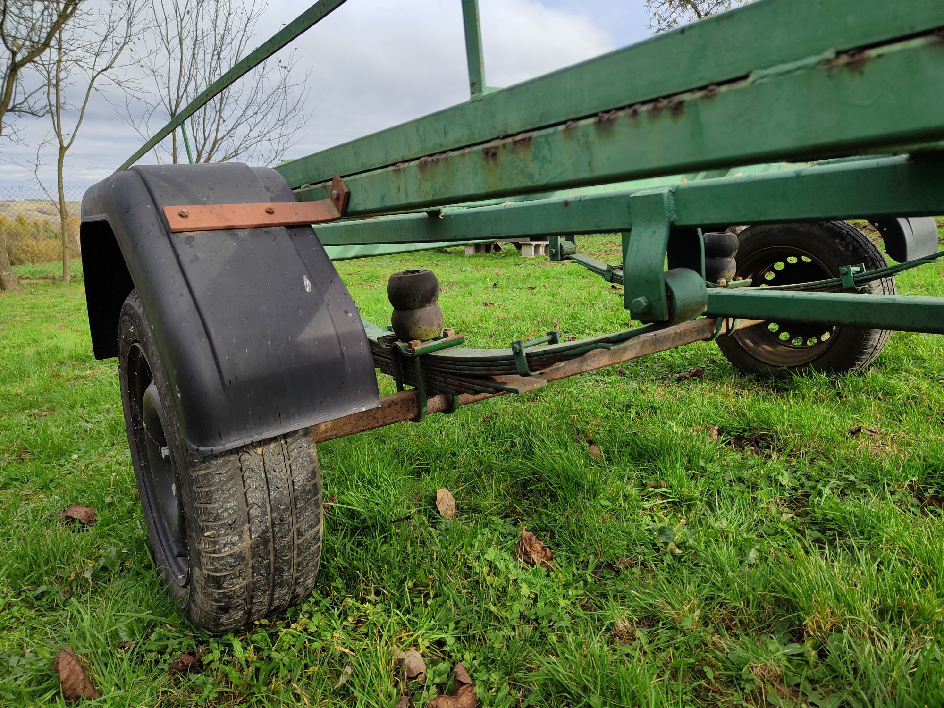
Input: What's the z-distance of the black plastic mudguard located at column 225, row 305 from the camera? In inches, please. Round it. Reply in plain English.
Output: The estimated depth of the black plastic mudguard located at column 225, row 305 from the camera is 35 inches.
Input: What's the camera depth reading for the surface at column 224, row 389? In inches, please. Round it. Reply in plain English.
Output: The camera is separated from the surface at column 224, row 389 by 34 inches.
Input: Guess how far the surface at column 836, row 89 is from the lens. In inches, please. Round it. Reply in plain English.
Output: The surface at column 836, row 89 appears at a camera distance of 21 inches.
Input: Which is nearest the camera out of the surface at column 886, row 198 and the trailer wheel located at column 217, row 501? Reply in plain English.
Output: Weighing the surface at column 886, row 198 against the trailer wheel located at column 217, row 501 for camera distance, the nearer is the surface at column 886, row 198.
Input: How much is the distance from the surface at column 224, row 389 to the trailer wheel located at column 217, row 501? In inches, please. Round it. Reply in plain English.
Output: As the crow flies, the surface at column 224, row 389 to the trailer wheel located at column 217, row 501 is 6 inches.
